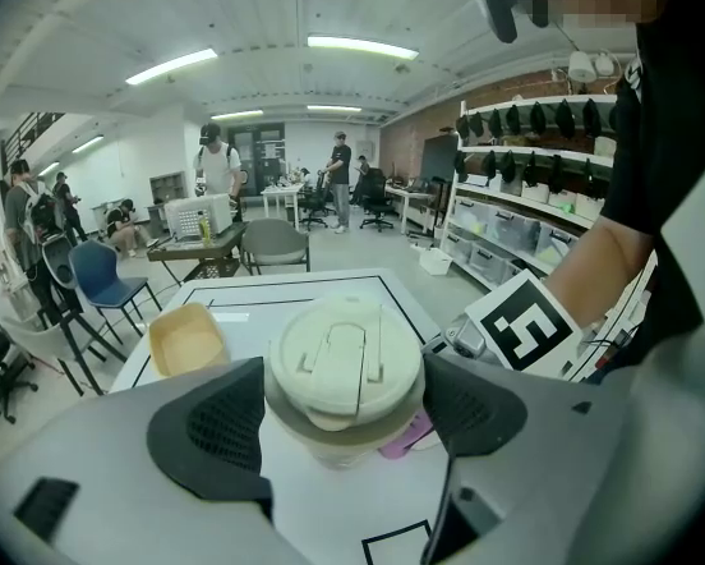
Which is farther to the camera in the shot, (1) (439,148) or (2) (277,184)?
(2) (277,184)

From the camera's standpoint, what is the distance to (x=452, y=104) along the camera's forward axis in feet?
8.017

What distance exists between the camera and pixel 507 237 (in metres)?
1.517

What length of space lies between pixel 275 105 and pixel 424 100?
3.553 m

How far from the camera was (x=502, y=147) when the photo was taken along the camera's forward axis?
132.5 cm

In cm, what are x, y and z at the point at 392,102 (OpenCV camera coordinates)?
(111.3, -462.7, 379.1)

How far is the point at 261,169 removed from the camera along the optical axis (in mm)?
5227

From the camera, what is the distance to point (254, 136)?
4.676m

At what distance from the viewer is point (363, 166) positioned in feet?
16.090

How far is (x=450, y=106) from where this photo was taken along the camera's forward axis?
2.523 m

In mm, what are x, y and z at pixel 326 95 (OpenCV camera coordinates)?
(-583, -4512, 3436)

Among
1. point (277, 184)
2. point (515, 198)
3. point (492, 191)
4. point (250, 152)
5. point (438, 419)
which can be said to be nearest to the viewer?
point (438, 419)

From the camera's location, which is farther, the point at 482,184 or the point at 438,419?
the point at 482,184

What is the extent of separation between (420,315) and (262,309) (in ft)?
1.185

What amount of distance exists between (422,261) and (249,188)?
19.540ft

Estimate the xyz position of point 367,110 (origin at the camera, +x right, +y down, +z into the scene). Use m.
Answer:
(0.468, -4.758, 4.206)

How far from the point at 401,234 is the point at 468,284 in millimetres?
1810

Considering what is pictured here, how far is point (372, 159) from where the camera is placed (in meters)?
5.470

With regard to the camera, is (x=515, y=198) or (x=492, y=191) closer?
(x=515, y=198)

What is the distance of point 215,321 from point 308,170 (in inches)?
250.62

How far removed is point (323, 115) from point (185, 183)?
428.3cm

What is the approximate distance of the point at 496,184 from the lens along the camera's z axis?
1611 millimetres

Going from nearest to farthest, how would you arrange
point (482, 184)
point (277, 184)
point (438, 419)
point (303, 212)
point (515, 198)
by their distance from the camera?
point (438, 419), point (515, 198), point (482, 184), point (277, 184), point (303, 212)
